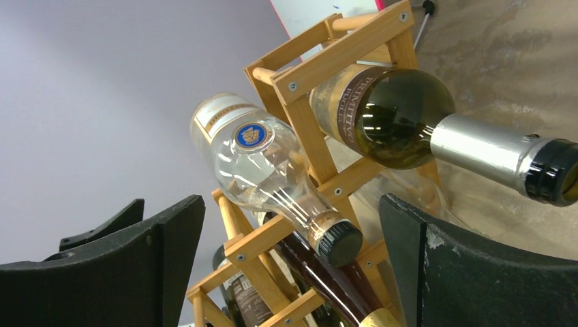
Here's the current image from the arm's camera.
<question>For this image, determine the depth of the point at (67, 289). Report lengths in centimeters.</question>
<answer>Around 5.9 cm.</answer>
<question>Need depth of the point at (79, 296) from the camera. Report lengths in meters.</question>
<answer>Around 0.063 m.</answer>
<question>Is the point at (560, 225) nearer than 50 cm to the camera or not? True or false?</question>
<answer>True.</answer>
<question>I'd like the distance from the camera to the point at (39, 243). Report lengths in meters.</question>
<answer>Around 0.689 m.</answer>
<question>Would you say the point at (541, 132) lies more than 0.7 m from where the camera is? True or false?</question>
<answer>False.</answer>
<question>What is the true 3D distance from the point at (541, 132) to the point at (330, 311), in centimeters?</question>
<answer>Around 27.3 cm.</answer>
